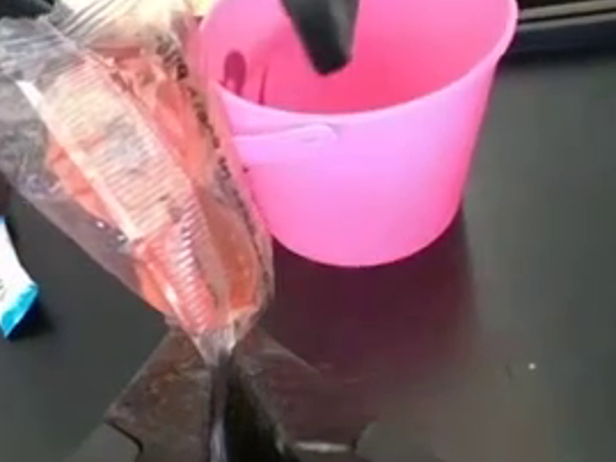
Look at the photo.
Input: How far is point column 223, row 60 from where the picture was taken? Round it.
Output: Approx. 39 cm
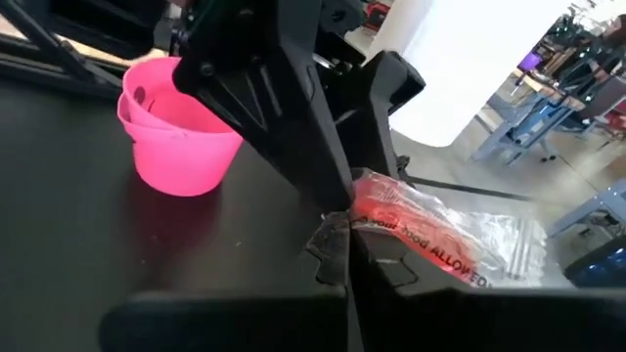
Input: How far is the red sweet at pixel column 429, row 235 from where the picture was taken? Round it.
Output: Approx. 10 cm
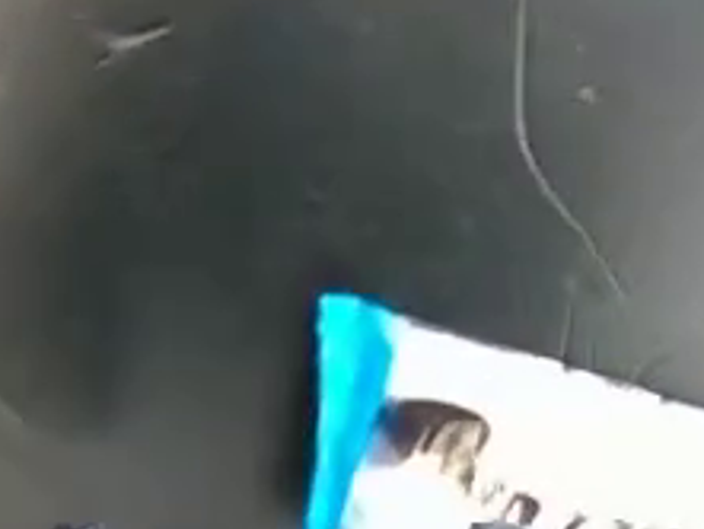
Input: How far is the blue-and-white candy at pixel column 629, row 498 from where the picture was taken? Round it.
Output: Approx. 15 cm
